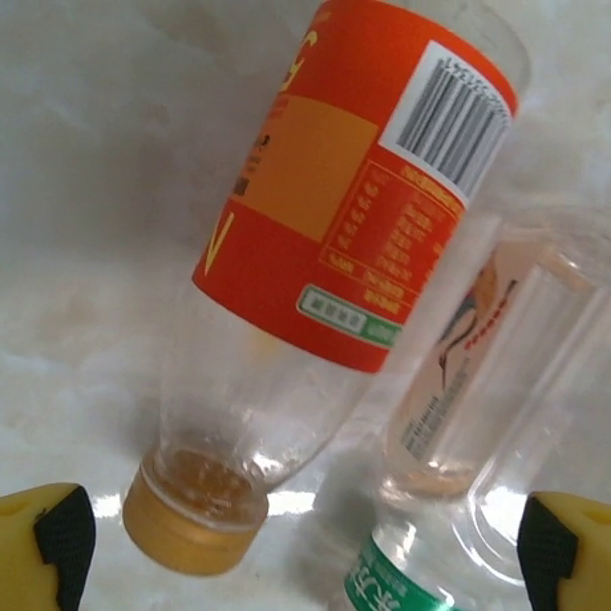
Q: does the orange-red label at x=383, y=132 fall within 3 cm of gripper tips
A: nope
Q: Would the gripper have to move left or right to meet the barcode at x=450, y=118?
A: right
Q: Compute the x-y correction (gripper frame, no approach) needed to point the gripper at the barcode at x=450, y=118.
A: right 3.1 cm / up 6.2 cm
